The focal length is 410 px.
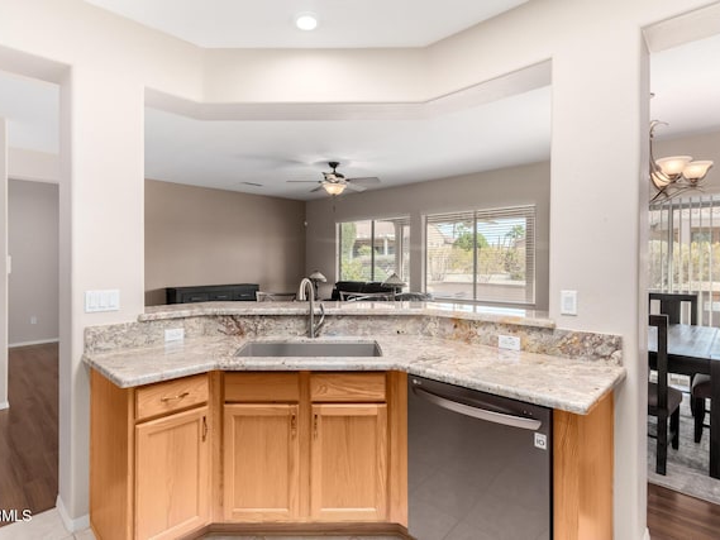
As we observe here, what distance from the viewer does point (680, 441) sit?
3.20 meters

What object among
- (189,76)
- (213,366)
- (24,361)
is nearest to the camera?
(213,366)

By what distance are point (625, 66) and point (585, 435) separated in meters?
1.53

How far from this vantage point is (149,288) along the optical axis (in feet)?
21.7

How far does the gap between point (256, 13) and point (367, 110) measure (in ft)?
2.78

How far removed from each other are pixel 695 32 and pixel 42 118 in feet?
16.0

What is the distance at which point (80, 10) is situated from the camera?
2.04 meters

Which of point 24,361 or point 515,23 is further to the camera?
point 24,361

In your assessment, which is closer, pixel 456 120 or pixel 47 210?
pixel 456 120

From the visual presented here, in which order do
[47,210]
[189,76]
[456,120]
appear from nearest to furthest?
[189,76] < [456,120] < [47,210]

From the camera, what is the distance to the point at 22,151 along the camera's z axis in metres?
4.85

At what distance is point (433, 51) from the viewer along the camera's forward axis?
2500 mm

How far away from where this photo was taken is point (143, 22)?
7.29 ft

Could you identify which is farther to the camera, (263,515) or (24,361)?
(24,361)

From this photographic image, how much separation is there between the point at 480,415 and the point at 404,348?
25.8 inches

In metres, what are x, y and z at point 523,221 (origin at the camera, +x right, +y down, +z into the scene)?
(2.30, -0.68, 5.90)

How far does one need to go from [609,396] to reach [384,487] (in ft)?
3.49

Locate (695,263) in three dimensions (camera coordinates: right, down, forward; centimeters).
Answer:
(342, -6, 432)

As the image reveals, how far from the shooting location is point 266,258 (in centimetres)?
832

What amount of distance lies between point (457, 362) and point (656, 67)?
2549 mm

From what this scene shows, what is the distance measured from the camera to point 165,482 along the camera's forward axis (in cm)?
178

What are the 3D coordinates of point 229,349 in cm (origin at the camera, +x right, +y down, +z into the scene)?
(-68, 42, 213)

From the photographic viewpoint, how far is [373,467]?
1.94 meters
